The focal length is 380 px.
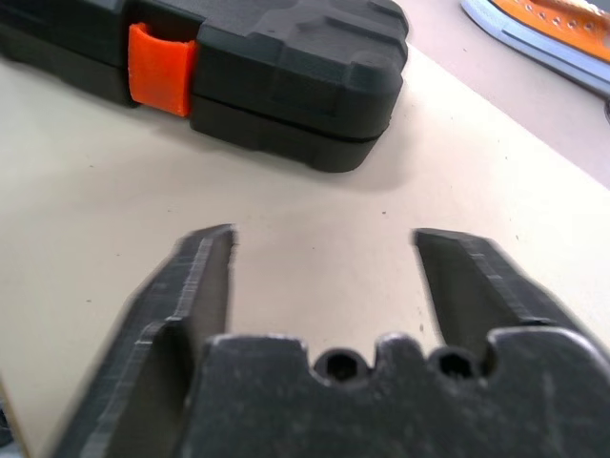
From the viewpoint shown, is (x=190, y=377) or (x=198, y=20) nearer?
(x=190, y=377)

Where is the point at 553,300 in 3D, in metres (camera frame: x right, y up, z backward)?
(0.046, -0.013, -0.067)

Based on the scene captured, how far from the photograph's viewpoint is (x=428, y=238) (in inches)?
4.06

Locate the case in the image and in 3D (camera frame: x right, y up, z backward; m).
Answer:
(267, 56), at (-0.015, 0.079, -0.173)

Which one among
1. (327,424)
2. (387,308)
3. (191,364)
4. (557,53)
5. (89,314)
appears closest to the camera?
(327,424)

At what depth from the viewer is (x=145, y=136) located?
0.630 ft

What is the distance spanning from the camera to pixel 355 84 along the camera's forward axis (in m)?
0.178

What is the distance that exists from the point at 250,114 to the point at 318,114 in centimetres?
3.5

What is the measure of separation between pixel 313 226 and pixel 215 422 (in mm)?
142

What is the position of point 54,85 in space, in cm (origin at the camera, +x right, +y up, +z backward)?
(-13.2, 7.6, -19.9)

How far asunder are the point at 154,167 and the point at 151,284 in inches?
5.00

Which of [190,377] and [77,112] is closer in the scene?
[190,377]

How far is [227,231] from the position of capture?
10.3 centimetres

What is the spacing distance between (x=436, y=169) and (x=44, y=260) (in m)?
0.223

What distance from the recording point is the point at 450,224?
0.218m

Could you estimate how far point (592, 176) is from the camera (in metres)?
0.306

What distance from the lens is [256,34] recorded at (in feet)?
0.572

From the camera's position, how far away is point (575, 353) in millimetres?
57
